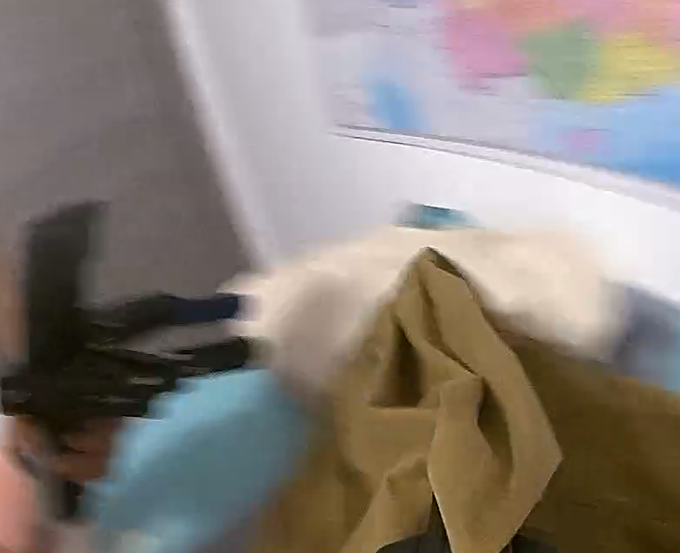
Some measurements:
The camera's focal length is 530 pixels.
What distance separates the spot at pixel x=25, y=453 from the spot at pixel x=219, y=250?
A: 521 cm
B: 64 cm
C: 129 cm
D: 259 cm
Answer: C
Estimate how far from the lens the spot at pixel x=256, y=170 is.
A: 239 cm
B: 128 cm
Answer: B
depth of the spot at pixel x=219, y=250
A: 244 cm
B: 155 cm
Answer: B
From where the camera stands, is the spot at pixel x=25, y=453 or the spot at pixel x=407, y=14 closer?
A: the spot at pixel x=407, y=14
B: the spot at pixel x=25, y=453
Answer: B
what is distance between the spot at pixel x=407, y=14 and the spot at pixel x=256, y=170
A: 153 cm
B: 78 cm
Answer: B
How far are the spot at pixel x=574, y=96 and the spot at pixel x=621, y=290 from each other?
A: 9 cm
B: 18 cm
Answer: B
